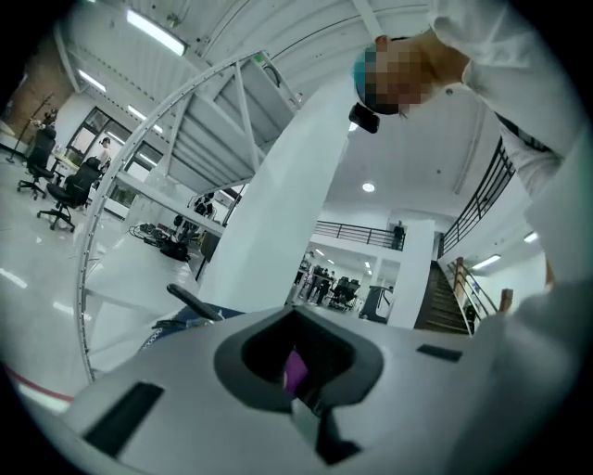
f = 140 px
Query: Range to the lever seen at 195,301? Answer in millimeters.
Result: About 126 mm.
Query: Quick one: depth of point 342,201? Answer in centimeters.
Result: The camera is 624.6 cm from point 342,201.
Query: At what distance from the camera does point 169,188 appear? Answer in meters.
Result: Roughly 2.775 m from the viewpoint.
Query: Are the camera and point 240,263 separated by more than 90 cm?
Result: no
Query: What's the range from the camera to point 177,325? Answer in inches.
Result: Approximately 8.4 in.
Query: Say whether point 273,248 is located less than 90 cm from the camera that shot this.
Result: yes
